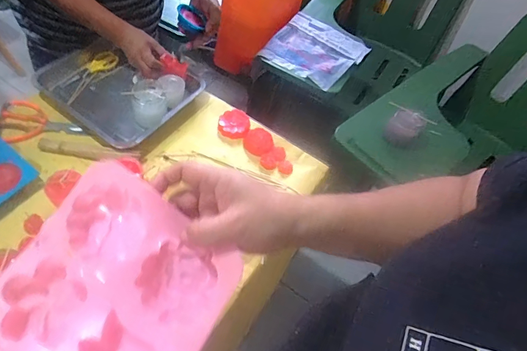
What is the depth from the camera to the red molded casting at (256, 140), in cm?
77.6
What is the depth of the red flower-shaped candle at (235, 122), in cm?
79.6
